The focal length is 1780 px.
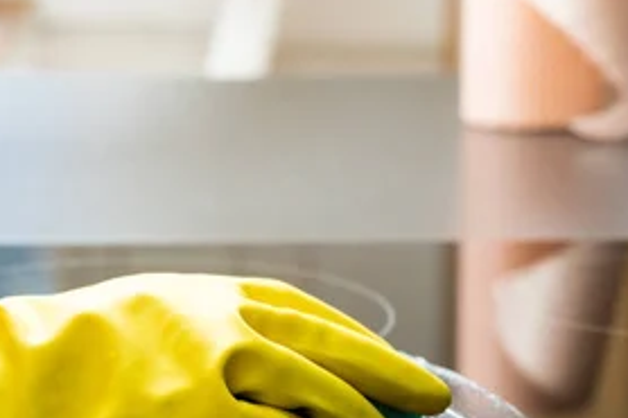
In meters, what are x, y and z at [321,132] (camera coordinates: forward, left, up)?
(1.37, -0.01, 0.06)

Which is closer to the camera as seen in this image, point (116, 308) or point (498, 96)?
point (116, 308)

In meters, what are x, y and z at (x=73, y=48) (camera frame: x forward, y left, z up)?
(3.20, 0.43, 0.29)

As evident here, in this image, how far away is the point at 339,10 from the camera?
10.5 feet

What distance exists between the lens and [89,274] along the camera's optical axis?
0.95 m

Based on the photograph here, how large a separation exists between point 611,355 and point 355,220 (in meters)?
0.30

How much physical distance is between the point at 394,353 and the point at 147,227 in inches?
17.4

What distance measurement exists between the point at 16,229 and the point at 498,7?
43 cm

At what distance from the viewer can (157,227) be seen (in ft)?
3.50

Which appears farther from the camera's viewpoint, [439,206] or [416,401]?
[439,206]

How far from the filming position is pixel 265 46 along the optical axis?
2.58 metres

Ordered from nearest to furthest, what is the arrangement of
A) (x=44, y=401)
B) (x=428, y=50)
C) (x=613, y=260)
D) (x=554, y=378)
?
1. (x=44, y=401)
2. (x=554, y=378)
3. (x=613, y=260)
4. (x=428, y=50)

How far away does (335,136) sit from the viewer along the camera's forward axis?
1357mm

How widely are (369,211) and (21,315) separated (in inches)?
19.8

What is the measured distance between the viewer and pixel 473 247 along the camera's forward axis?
1.03 meters

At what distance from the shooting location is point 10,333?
62 cm

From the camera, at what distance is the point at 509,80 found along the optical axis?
1.31 meters

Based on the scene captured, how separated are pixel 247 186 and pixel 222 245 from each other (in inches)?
6.5

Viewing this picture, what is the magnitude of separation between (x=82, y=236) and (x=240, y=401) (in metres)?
0.44

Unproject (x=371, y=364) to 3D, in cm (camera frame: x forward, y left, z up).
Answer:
(63, -2, -5)

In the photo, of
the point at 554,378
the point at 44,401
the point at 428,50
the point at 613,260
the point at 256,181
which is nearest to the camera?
the point at 44,401

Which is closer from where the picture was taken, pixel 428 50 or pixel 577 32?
pixel 577 32

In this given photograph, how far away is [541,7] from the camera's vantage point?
4.21 ft
